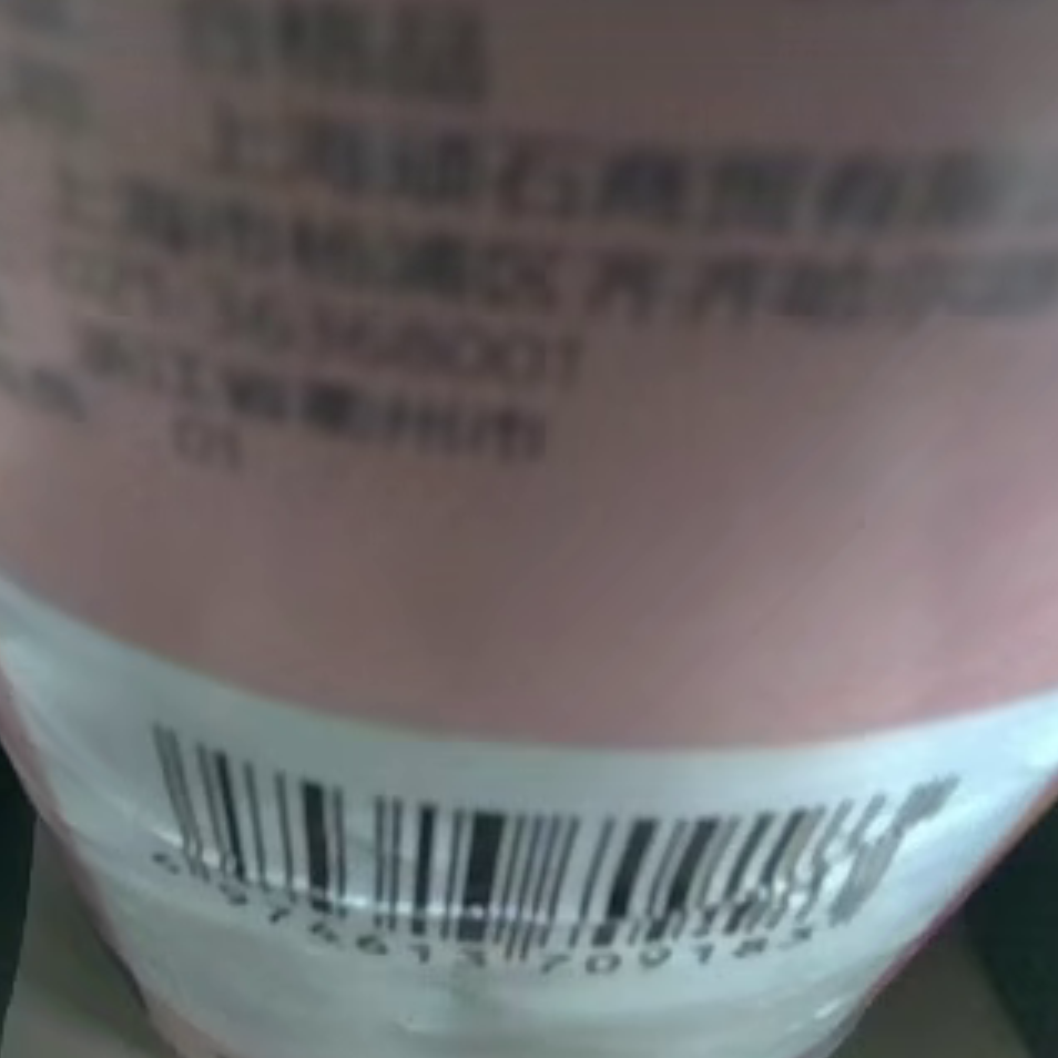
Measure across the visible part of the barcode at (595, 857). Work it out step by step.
Physical size ≈ 3.1 cm
Endpoints: (168, 830), (882, 876)
Size in pixels = √((882 − 168)² + (876 − 830)²) = 715 px
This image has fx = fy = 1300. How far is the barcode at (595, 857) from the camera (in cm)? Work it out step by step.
Distance = focal length × physical size ÷ size in pixels = 1300 × 3.1 ÷ 715 = 5.6 cm
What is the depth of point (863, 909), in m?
0.057
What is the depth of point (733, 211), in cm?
3.6
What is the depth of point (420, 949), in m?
0.057
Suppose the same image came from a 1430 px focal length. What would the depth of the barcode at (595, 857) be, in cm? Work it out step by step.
Distance = focal length × physical size ÷ size in pixels = 1430 × 3.1 ÷ 715 = 6.2 cm
